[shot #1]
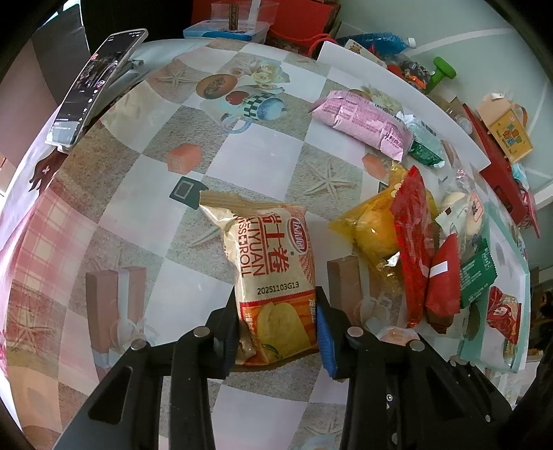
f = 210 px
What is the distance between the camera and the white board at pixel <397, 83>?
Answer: 23.1 cm
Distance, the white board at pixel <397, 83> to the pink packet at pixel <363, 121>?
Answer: 19.7 cm
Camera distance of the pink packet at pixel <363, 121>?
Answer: 16.2 cm
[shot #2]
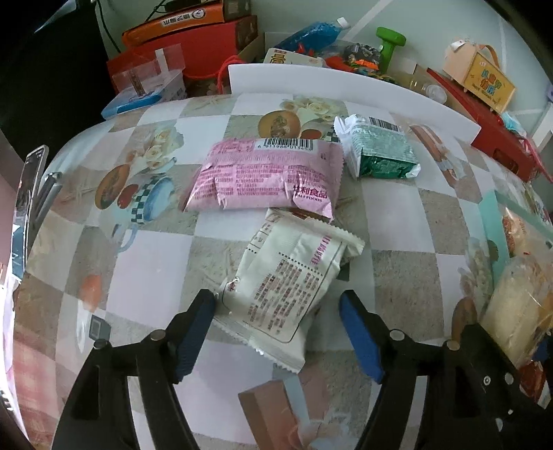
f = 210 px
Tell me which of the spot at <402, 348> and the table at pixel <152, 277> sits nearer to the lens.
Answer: the spot at <402, 348>
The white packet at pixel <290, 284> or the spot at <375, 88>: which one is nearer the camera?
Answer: the white packet at pixel <290, 284>
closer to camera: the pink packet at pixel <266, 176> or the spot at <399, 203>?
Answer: the pink packet at pixel <266, 176>
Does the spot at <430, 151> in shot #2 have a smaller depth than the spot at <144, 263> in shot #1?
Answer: no
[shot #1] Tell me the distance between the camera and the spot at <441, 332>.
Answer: 13.3 cm
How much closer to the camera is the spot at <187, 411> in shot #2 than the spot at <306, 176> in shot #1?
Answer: 7.5 cm
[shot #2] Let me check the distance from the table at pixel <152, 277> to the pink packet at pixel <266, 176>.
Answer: 10.0 cm
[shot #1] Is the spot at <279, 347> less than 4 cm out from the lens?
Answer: no
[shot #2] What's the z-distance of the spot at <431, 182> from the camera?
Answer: 16.5 cm
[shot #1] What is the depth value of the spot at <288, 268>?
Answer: 9.7 cm
